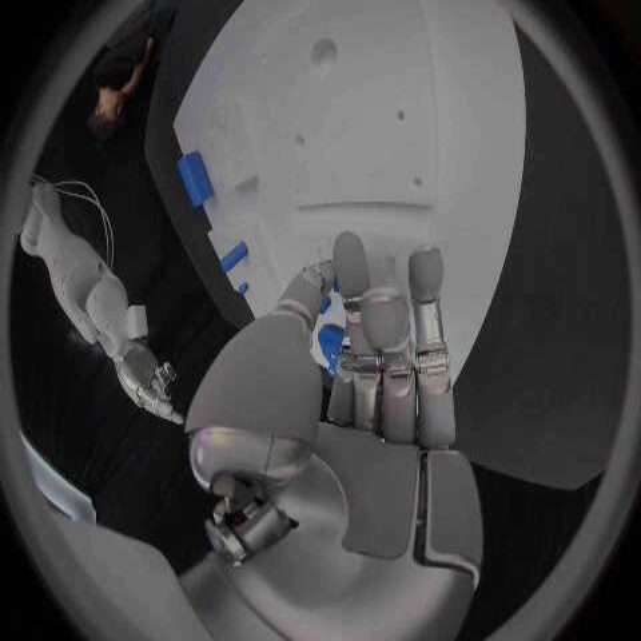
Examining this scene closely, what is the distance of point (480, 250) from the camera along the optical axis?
8.9 centimetres

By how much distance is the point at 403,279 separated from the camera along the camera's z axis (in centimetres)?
12.4

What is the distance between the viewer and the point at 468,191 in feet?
0.25

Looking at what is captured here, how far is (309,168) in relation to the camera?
0.11m

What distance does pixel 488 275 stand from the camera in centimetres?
9.5

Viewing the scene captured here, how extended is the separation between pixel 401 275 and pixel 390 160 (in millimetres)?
63

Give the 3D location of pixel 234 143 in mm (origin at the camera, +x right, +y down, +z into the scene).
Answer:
(-78, -123, 119)

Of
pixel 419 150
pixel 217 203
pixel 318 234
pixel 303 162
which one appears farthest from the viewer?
pixel 217 203

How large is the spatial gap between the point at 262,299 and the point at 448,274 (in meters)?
0.25

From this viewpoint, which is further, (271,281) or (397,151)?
(271,281)

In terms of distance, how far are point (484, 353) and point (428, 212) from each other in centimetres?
12.3

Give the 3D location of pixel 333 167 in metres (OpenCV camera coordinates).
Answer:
(0.006, -0.080, 0.104)

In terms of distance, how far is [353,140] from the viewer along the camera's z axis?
0.09 meters

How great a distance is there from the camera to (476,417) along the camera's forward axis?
0.19m

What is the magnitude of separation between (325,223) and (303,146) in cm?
5.1

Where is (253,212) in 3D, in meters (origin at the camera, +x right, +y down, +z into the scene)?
(-0.080, -0.097, 0.184)

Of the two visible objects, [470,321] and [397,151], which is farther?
[470,321]

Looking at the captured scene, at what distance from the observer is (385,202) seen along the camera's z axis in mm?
106

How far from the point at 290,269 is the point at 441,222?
159 mm

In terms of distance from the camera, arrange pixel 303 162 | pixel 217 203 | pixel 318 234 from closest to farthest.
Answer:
pixel 303 162, pixel 318 234, pixel 217 203

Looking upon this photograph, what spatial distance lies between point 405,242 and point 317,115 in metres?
0.09

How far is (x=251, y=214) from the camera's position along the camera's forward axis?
7.35 inches

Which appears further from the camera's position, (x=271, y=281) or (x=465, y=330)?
(x=271, y=281)
